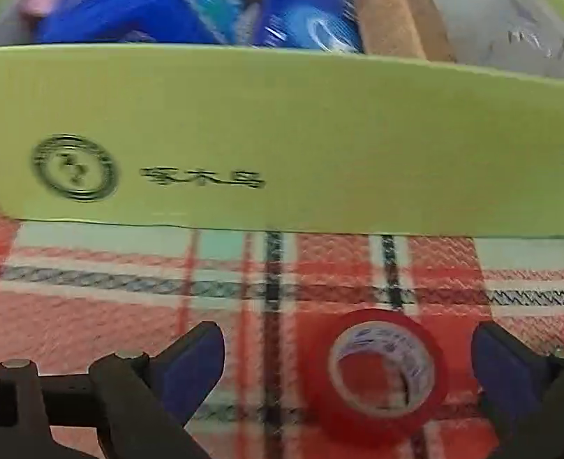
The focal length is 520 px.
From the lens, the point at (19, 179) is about 19.1 centimeters away.
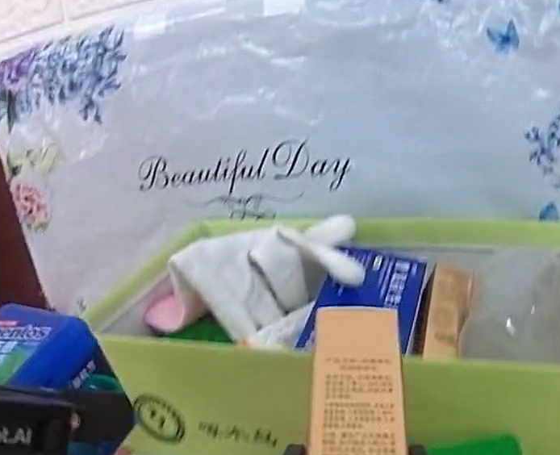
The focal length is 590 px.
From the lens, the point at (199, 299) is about 35.8 centimeters away.
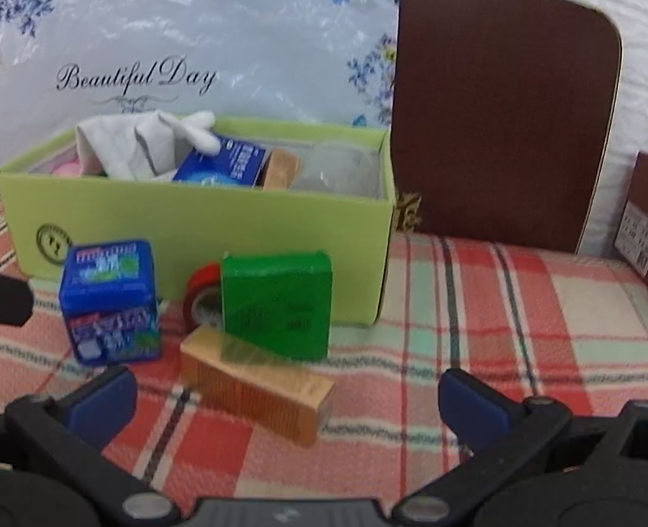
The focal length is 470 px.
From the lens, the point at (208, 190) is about 26.3 centimeters away.
